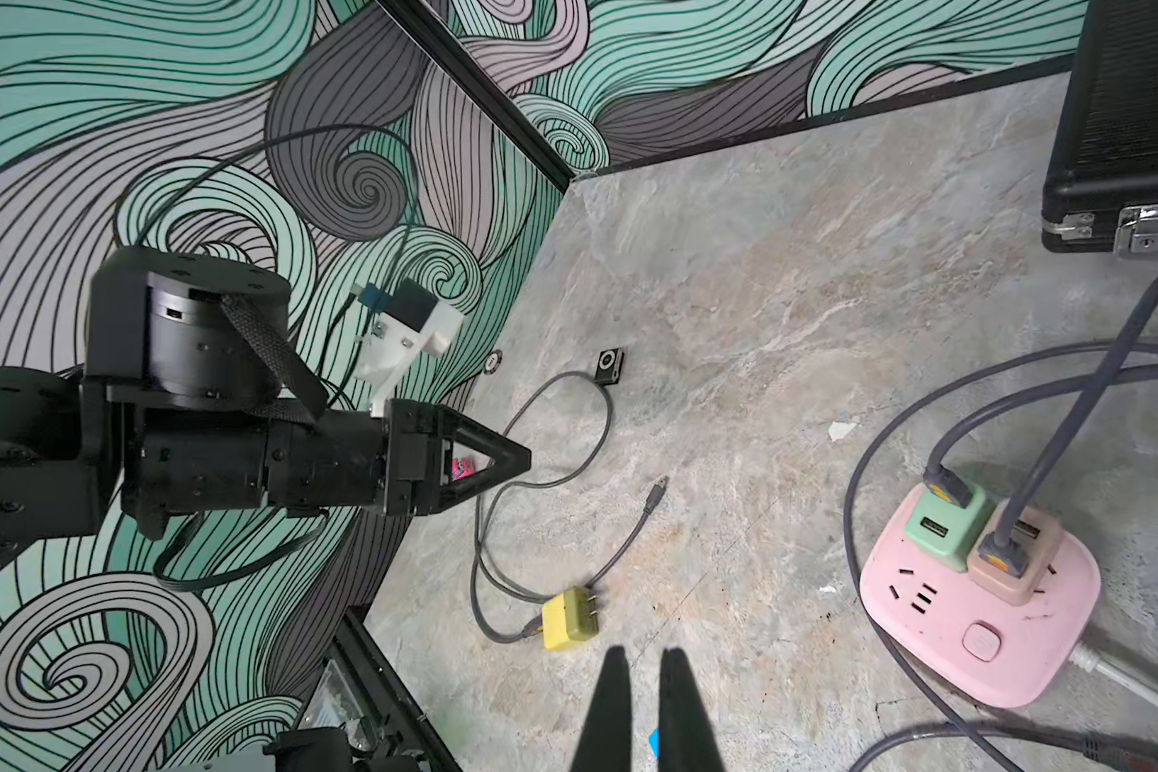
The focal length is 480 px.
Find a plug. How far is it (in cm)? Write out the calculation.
Location: (568, 614)
Endpoints: (542, 620), (596, 616)
Size in pixels = √((596 - 542)² + (620 - 616)²) = 54 px
Physical size ≈ 5.0 cm
Distance = focal length × physical size / size in pixels = 480 × 5.0 / 54 = 44.4 cm
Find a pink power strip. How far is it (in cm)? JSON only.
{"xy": [998, 649], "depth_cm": 24.8}
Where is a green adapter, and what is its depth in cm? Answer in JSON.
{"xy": [946, 525], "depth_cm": 24.6}
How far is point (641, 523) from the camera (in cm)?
44.5
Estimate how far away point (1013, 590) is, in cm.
22.7
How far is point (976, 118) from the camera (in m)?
0.415
